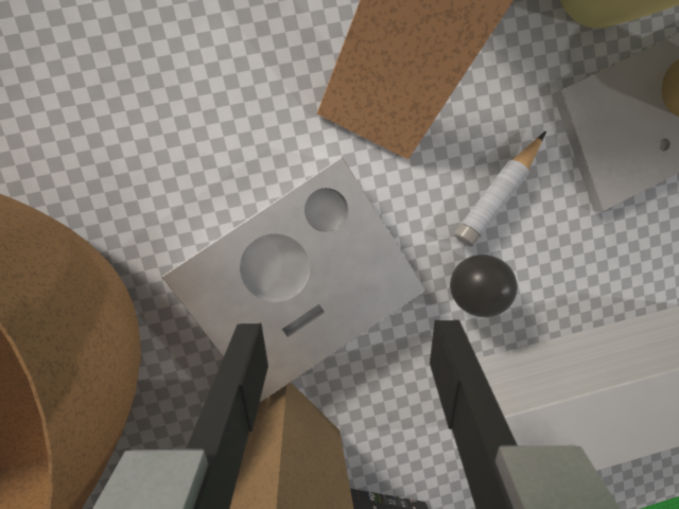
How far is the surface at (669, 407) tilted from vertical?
Approx. 90°.
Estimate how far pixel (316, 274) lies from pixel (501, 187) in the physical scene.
Approx. 0.14 m.
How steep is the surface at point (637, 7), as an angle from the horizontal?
Approx. 79°.
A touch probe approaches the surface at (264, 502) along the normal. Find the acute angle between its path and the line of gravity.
Approx. 90°.
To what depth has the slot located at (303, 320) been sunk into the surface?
Approx. 0.01 m.
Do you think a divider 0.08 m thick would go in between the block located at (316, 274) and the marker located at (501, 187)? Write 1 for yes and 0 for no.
0
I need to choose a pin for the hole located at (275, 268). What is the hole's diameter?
Approx. 0.04 m.
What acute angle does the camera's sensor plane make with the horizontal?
Approx. 9°.
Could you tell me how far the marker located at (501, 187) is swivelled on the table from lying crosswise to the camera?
Approx. 53°.
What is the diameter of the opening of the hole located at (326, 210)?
Approx. 0.03 m.
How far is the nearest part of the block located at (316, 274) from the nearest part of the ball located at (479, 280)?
Approx. 0.02 m.
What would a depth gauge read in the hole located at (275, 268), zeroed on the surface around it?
Approx. 0.01 m.
